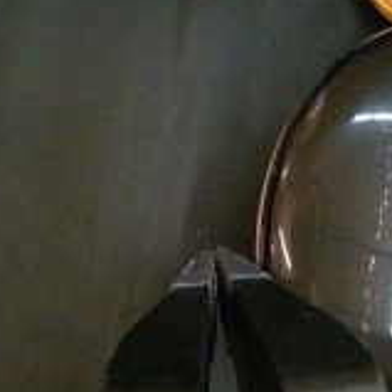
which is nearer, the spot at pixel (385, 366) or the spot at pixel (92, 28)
the spot at pixel (385, 366)
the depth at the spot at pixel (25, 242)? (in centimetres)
19.9 cm
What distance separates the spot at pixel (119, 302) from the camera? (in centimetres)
19.5 cm
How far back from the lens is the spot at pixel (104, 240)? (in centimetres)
19.9 cm
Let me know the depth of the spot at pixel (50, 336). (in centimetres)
19.4 cm
